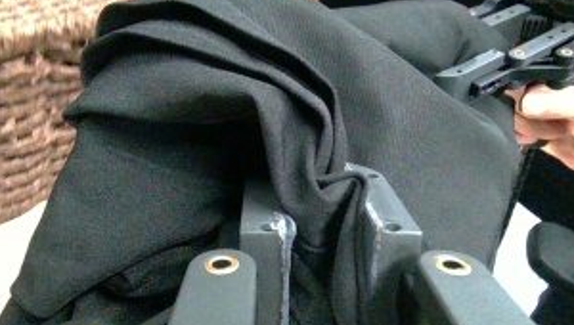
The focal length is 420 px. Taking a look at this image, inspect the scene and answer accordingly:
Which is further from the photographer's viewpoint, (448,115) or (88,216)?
(448,115)

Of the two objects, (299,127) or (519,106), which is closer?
(299,127)

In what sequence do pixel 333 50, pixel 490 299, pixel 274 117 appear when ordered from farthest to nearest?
pixel 333 50 → pixel 274 117 → pixel 490 299

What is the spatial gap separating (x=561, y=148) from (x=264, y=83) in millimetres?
284

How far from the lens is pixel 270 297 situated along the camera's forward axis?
0.260ft

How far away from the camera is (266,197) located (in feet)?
0.296

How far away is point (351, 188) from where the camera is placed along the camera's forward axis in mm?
93

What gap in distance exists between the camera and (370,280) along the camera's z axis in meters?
0.079

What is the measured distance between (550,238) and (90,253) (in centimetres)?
48.9

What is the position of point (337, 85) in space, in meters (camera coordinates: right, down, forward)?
(0.014, -0.021, 0.114)

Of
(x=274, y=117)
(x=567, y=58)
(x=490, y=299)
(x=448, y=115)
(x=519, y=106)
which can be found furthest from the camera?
(x=519, y=106)

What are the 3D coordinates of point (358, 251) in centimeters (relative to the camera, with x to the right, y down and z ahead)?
(1.5, 1.8, 8.5)

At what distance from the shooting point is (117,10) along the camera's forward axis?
9.8cm

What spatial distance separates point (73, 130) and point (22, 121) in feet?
0.108

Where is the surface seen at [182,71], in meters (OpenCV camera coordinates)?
(-0.022, -0.019, 0.088)

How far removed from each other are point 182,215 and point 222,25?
0.043m

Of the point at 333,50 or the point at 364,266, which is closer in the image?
the point at 364,266

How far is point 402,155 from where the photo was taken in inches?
4.67

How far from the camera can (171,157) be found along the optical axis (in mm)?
94

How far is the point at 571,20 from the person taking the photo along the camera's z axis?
9.07 inches

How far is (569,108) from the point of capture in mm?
240

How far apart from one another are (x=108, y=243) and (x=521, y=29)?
25.6 centimetres

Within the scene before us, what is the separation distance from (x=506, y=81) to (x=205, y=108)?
0.192m
